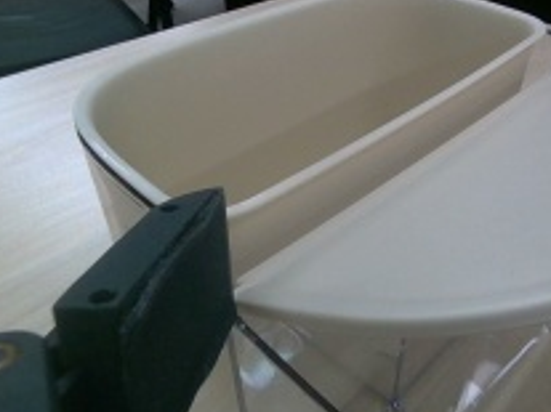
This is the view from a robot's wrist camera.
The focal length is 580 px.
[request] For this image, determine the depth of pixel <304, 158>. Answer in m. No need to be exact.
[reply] 0.23
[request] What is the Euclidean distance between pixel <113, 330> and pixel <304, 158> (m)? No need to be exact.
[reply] 0.17
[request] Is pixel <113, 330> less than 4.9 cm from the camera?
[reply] No.
